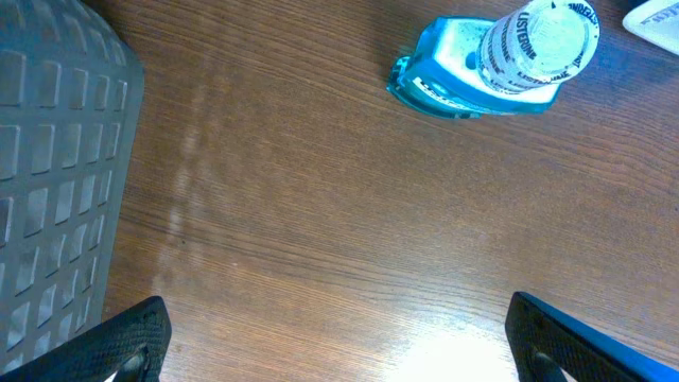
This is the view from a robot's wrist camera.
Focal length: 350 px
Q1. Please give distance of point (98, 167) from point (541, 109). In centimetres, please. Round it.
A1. Approx. 29 cm

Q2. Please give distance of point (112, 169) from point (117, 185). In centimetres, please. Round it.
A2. Approx. 3 cm

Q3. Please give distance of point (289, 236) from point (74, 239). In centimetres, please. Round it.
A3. Approx. 16 cm

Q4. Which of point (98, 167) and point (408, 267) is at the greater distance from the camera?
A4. Point (408, 267)

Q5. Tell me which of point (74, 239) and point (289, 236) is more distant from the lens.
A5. Point (289, 236)

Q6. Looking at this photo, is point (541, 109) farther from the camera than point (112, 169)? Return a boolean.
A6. False

